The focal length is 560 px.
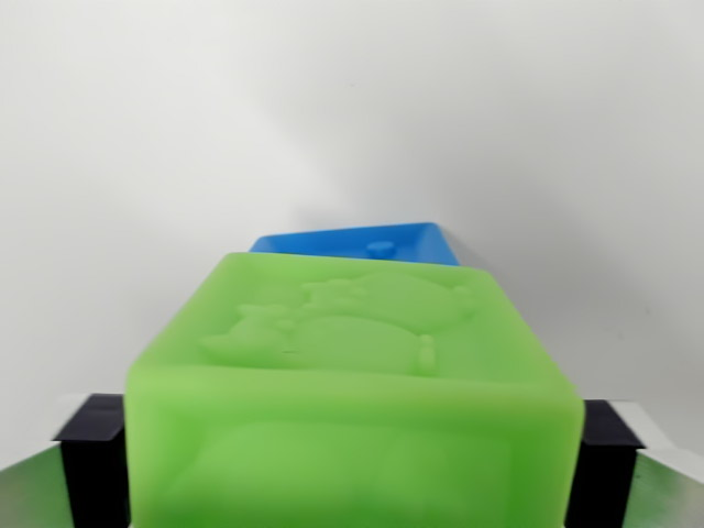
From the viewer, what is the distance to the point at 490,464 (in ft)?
0.236

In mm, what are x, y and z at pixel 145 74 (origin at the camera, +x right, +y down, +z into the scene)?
(-59, -53, 155)

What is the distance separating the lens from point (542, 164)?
16.2 centimetres

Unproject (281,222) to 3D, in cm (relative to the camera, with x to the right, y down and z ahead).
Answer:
(-2.4, -1.3, 16.7)

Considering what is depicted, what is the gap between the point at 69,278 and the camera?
172mm

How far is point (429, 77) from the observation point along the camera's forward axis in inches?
6.11

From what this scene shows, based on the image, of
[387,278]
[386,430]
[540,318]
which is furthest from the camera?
[540,318]

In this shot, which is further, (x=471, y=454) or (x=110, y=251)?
(x=110, y=251)

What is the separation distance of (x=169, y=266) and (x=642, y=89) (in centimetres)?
14.6

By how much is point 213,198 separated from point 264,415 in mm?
108

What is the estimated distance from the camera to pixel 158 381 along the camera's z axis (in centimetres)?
6.9

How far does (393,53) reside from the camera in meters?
0.153

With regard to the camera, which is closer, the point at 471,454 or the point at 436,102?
the point at 471,454

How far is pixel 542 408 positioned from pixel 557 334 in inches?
4.45

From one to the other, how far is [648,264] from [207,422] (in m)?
0.147

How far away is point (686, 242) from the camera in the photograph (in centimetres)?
16.8

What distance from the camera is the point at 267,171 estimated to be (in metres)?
0.163

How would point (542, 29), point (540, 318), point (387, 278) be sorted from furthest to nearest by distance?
1. point (540, 318)
2. point (542, 29)
3. point (387, 278)

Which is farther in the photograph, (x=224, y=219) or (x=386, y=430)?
(x=224, y=219)

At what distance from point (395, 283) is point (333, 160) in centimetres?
7.2

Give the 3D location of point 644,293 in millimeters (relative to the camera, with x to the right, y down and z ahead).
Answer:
(87, 8, 172)

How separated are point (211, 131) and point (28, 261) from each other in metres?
0.070

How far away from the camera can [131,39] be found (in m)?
0.153
